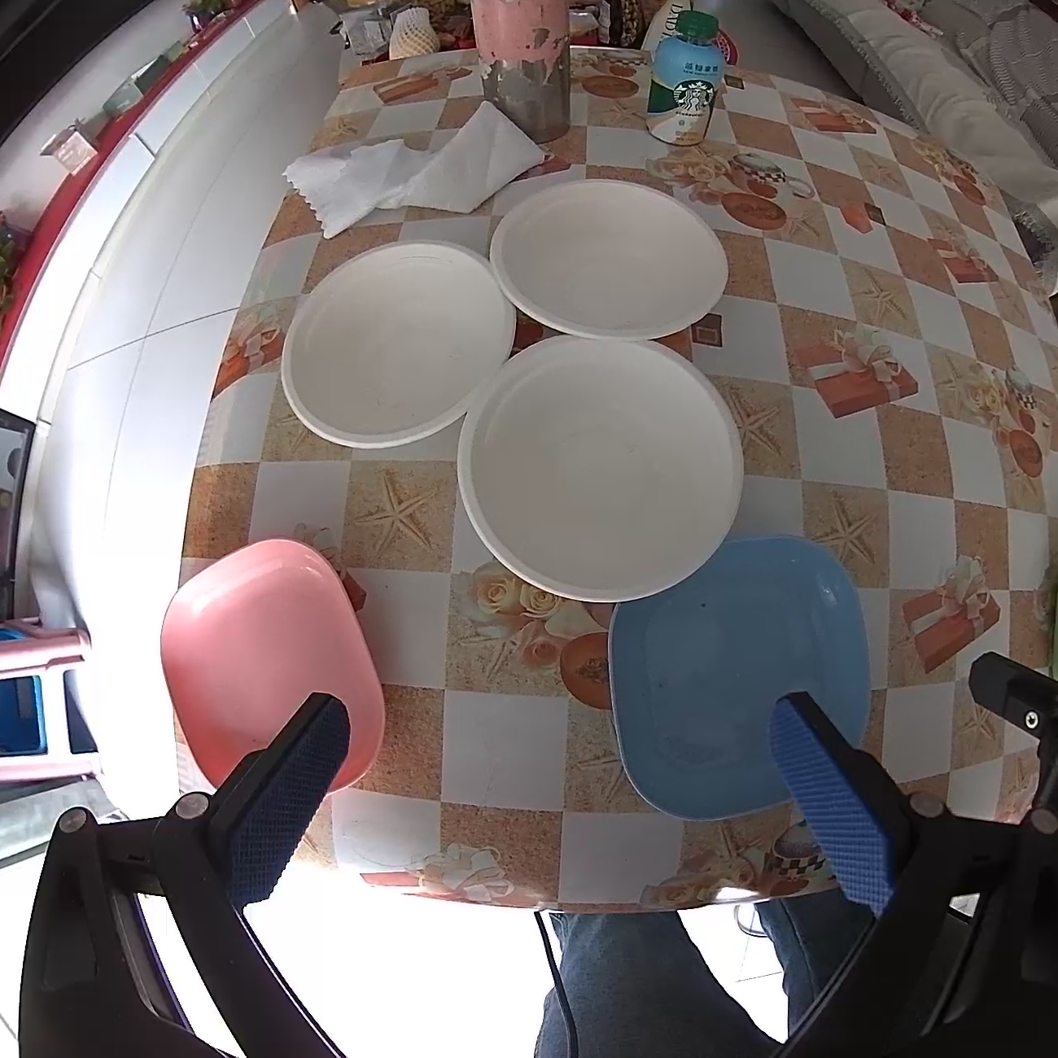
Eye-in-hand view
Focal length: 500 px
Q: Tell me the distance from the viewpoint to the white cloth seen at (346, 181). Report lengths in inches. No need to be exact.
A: It's roughly 11 inches from the lens.
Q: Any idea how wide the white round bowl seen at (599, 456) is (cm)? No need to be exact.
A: Around 13 centimeters, I'd say.
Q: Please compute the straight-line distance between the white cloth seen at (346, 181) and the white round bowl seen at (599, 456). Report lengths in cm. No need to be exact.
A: Approximately 29 centimeters.
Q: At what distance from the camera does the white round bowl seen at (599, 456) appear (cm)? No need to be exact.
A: Maybe 26 centimeters.
